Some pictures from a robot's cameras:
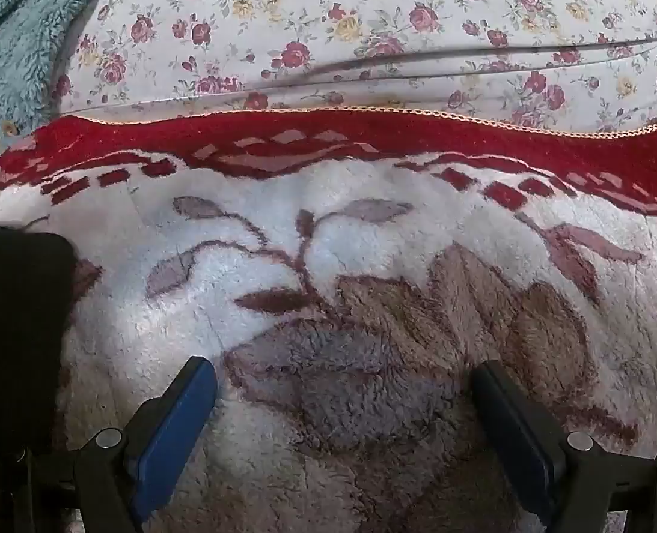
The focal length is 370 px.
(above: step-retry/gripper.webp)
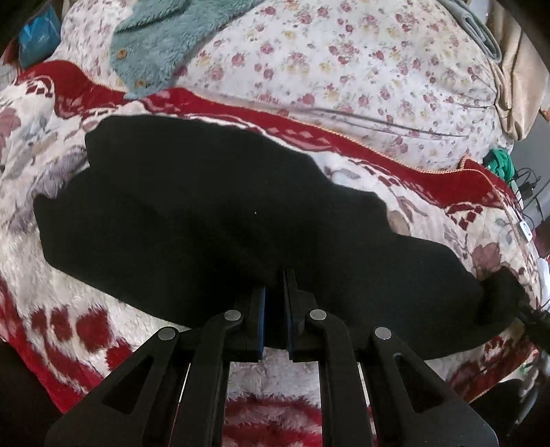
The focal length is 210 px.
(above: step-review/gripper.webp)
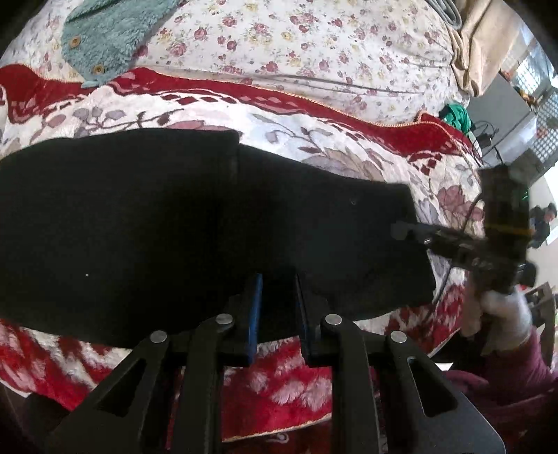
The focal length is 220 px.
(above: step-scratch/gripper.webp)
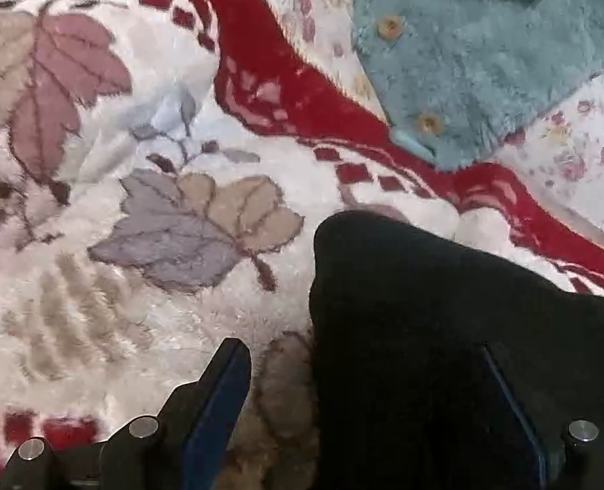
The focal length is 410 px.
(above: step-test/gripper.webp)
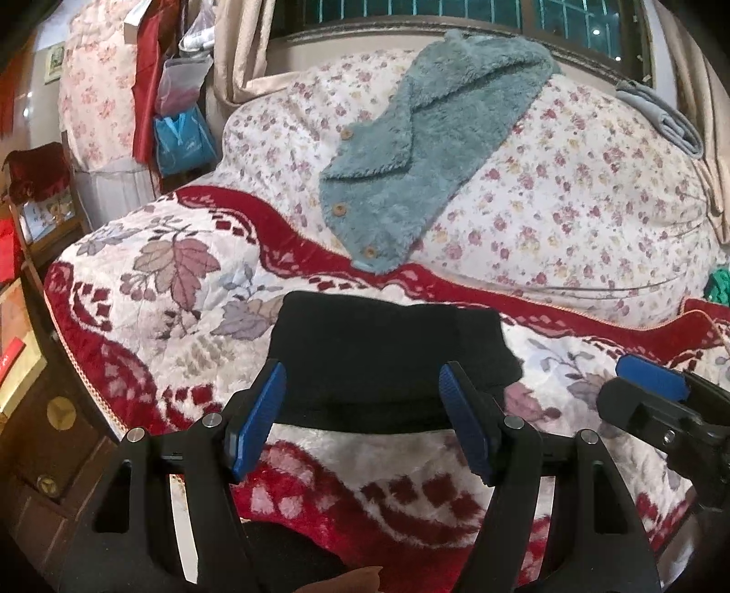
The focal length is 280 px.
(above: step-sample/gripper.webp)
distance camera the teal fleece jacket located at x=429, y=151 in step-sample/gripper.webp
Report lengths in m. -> 0.509 m
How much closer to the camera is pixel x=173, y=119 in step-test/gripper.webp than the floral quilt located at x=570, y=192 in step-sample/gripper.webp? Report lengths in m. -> 0.129 m
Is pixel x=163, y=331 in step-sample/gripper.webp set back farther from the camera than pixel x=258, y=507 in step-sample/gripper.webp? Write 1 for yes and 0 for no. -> 1
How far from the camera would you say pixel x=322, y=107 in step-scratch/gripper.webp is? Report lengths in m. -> 0.405 m
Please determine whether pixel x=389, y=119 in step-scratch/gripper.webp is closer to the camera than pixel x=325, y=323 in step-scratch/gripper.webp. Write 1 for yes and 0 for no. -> 0
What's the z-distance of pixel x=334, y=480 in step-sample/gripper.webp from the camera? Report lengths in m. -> 0.192 m
